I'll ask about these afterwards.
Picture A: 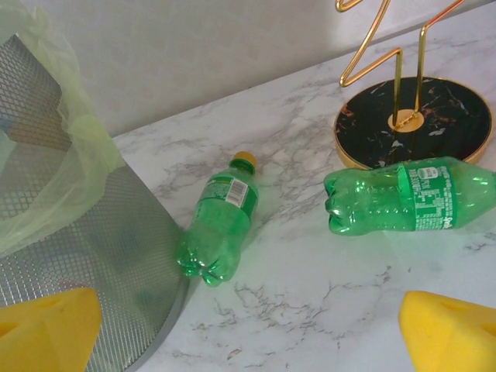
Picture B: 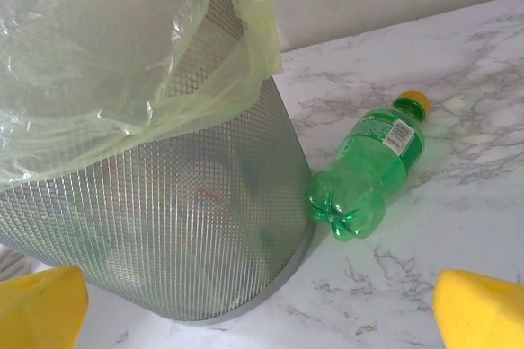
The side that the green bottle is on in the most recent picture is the right.
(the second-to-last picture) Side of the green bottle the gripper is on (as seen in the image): left
